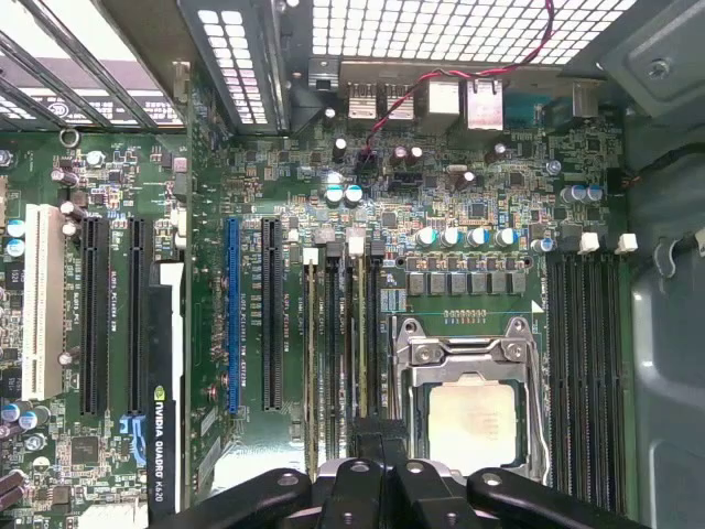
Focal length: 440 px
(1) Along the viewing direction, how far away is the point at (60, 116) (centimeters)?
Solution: 19.3 centimeters.
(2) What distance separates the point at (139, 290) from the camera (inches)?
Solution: 8.0 inches.
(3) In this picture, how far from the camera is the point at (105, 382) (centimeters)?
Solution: 20.1 centimeters.
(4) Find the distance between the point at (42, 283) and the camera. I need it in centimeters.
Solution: 18.9 centimeters.
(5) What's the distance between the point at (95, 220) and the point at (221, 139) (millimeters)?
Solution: 70 millimeters.
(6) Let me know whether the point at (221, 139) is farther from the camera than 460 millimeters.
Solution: No.
